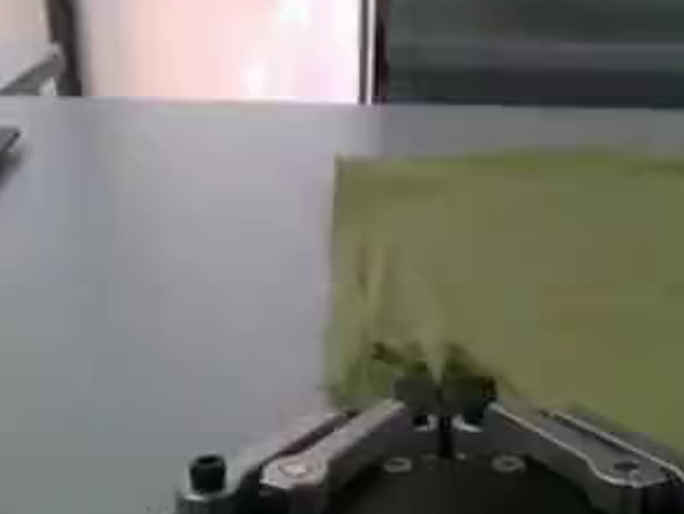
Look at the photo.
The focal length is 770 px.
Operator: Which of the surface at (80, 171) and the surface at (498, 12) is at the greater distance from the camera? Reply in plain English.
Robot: Comparing the surface at (80, 171) with the surface at (498, 12), the object at greater depth is the surface at (498, 12).
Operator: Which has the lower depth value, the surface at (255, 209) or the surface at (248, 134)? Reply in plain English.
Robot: When the surface at (255, 209) and the surface at (248, 134) are compared by distance to the camera, the closer is the surface at (255, 209).
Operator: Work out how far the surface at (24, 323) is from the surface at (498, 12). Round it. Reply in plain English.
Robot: A string stretched from the surface at (24, 323) to the surface at (498, 12) would measure 47 inches.
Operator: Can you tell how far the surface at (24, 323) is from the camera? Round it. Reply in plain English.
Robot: In this image, the depth of the surface at (24, 323) is roughly 14 inches.
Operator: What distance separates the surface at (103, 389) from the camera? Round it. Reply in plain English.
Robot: The distance between the lens and the surface at (103, 389) is 13 inches.
